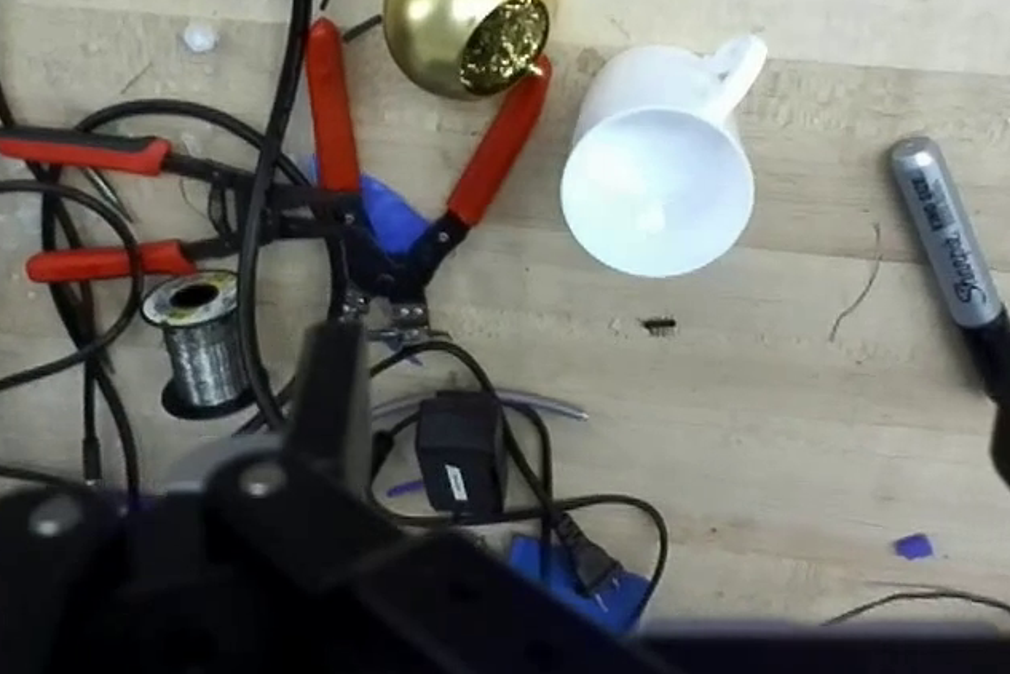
Input: A person stands opposite the camera, facing it. Is 'reach right from the marker @ (x=918, y=168)' the right advice for getting the white mug @ (x=656, y=176)?
Output: yes
Input: Reading this photo left to right like a line of text, which comes first, the marker @ (x=918, y=168) or the white mug @ (x=656, y=176)?
Output: the white mug
